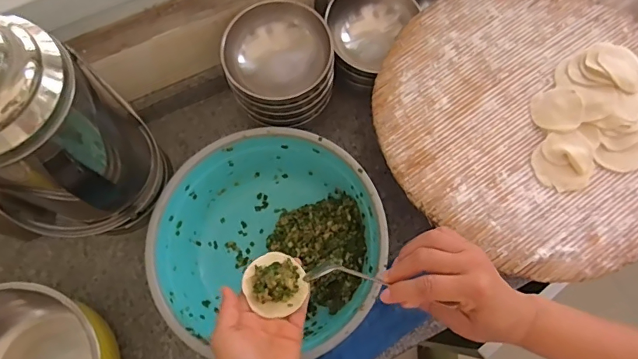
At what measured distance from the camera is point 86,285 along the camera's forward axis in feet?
2.164

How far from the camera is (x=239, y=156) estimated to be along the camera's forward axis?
0.643 m

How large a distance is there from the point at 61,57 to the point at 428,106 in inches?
16.64

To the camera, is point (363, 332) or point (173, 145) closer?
point (363, 332)

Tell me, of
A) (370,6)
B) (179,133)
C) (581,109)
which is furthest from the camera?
(179,133)

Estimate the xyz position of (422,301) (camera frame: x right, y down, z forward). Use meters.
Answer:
(0.088, 0.103, 0.384)

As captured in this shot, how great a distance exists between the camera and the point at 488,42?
63.5cm

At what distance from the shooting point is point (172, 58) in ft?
2.088

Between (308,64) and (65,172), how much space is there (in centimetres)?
32.5

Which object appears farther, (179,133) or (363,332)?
(179,133)

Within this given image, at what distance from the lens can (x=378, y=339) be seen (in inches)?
24.78

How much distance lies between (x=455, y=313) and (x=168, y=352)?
1.391 ft

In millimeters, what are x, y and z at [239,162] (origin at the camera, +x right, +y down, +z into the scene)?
(-113, -23, 658)

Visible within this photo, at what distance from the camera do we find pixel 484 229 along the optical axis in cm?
55.4

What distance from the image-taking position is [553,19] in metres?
0.650

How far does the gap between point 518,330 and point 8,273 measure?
67.6 centimetres

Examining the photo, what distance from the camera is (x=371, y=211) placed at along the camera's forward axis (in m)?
0.600

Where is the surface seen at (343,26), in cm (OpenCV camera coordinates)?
(3.6, -22.4, 67.1)

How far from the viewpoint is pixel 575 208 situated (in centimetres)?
55.8

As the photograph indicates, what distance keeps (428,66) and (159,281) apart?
0.449 m

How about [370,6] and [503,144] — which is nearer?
[503,144]

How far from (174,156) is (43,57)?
316 mm

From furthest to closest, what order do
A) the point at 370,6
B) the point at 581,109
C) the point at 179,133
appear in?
the point at 179,133 > the point at 370,6 > the point at 581,109
